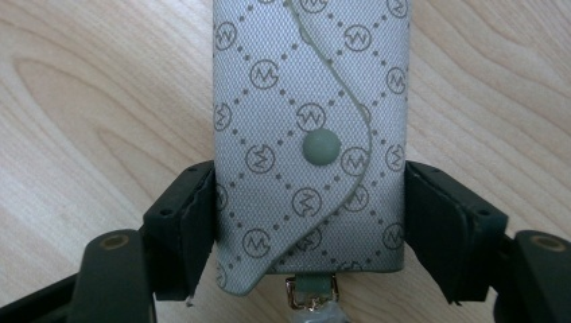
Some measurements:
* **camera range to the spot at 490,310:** 104 mm
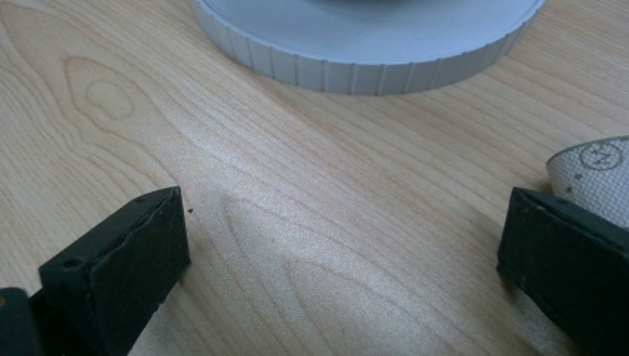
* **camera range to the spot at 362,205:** 102 mm
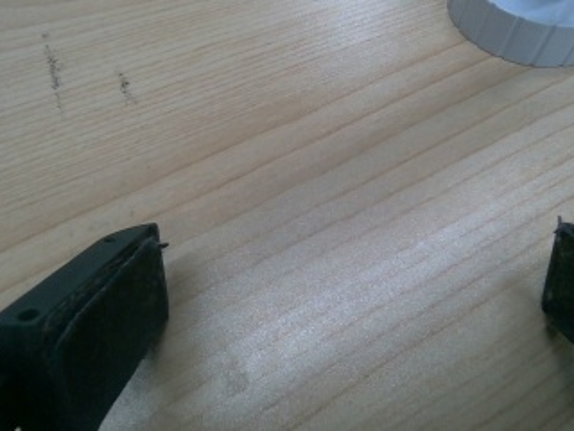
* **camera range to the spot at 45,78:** 137 mm
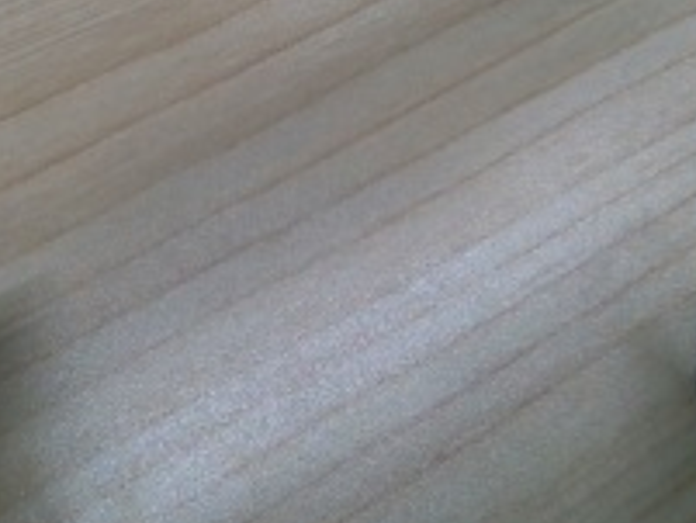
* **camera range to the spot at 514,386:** 101 mm
